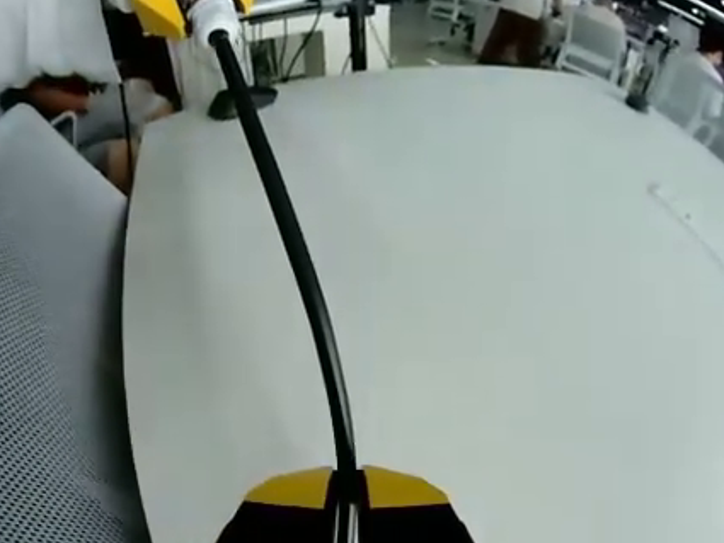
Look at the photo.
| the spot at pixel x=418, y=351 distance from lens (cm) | 20 |
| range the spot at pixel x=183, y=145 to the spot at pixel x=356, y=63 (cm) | 45 |
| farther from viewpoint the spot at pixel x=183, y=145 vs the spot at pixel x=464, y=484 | spot at pixel x=183, y=145 |
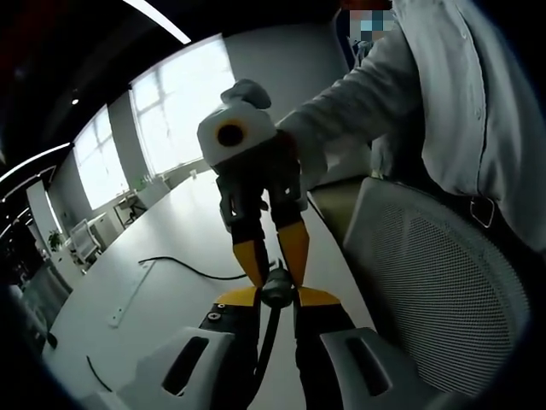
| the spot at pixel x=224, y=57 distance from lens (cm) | 177 |
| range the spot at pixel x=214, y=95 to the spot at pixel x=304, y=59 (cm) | 128 |
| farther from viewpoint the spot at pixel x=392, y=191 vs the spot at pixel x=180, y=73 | spot at pixel x=180, y=73 |
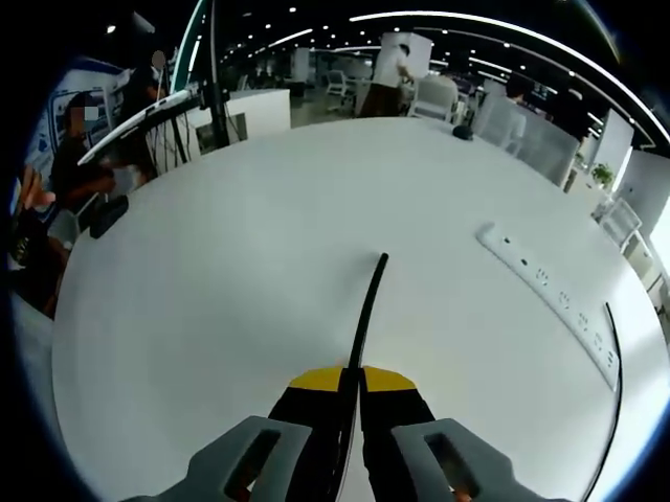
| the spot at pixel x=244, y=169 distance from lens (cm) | 28 |
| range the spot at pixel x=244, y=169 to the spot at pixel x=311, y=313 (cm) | 25 |
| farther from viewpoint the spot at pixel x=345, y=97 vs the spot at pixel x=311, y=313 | spot at pixel x=345, y=97 |
